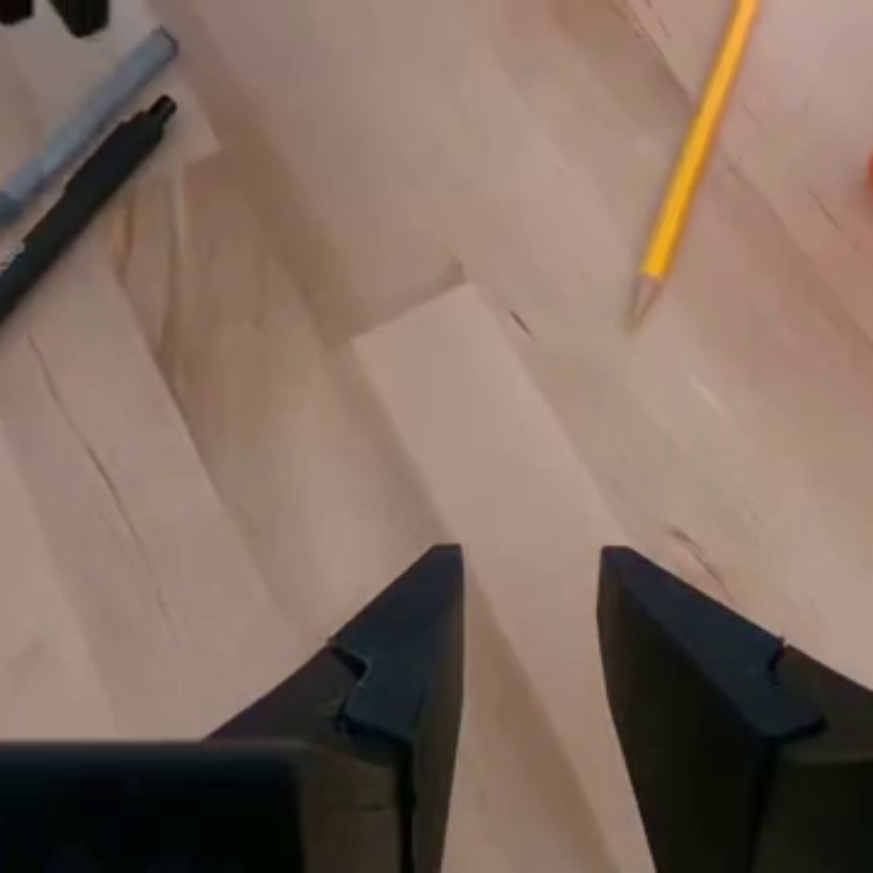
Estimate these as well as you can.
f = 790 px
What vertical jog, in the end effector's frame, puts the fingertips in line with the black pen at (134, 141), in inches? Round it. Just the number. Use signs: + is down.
-2

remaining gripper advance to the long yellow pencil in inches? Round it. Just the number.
7

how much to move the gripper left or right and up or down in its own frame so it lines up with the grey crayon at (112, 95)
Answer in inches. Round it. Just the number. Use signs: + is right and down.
[-5, -3]

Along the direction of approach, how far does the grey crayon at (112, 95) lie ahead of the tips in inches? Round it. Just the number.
7

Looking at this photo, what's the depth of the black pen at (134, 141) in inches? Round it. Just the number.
9

